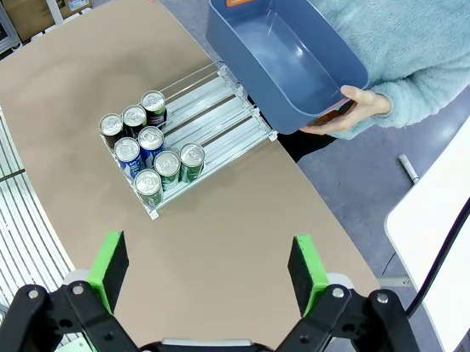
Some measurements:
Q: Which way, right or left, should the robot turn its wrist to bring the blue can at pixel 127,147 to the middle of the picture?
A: Left
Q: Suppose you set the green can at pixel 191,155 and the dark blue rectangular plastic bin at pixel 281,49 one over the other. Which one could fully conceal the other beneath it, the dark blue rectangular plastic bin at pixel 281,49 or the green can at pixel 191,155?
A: The dark blue rectangular plastic bin
